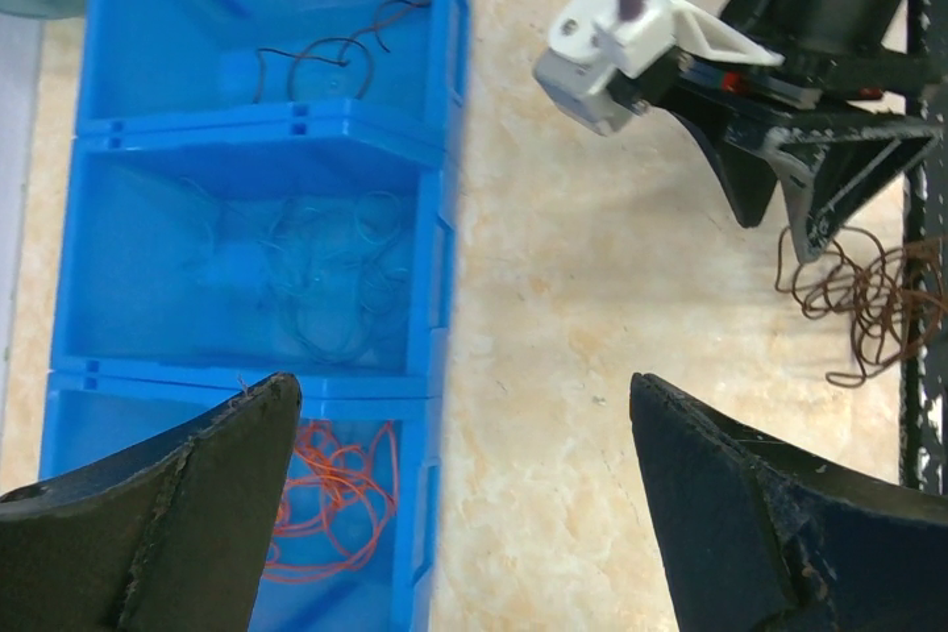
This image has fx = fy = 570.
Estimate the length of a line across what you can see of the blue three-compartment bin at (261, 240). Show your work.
Physical size ~ 24.9 cm
Edges: (58, 293), (449, 321)
Size in the image = sqrt((449 - 58)**2 + (321 - 293)**2) = 392 px
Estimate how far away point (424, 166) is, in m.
0.343
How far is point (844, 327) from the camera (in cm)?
32.6
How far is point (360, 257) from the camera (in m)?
0.420
